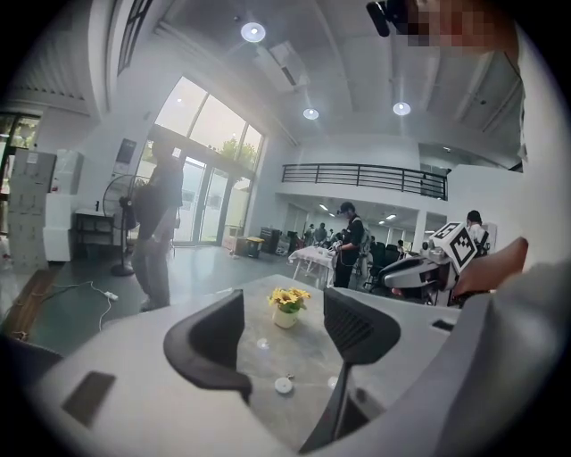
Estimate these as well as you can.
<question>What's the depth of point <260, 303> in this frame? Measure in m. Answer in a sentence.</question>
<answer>The distance from the camera to point <260, 303> is 0.67 m.</answer>
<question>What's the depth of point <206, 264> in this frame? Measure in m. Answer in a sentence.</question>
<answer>The distance from the camera to point <206, 264> is 2.65 m.</answer>
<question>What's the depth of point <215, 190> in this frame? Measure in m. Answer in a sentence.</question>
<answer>The distance from the camera to point <215, 190> is 3.71 m.</answer>
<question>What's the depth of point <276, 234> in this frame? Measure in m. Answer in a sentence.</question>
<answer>The distance from the camera to point <276, 234> is 5.01 m.</answer>
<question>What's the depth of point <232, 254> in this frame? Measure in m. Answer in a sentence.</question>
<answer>The distance from the camera to point <232, 254> is 3.61 m.</answer>
